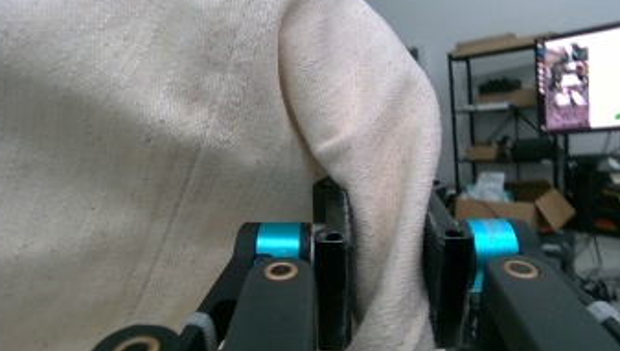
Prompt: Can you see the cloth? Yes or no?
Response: yes

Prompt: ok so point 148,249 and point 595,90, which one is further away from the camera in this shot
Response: point 595,90

